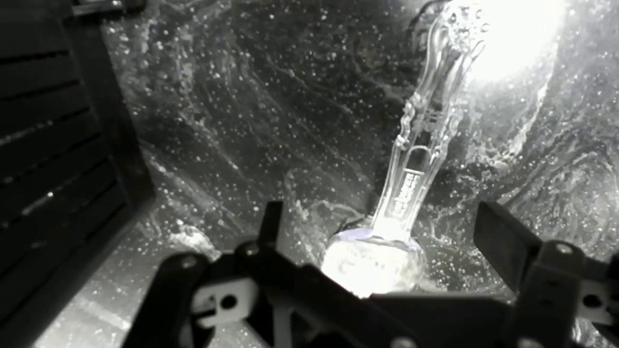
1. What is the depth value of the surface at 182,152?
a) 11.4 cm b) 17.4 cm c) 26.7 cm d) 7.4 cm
b
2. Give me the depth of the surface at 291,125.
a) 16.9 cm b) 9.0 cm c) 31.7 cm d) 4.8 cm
a
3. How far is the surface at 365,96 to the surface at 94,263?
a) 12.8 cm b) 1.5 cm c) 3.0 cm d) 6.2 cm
a
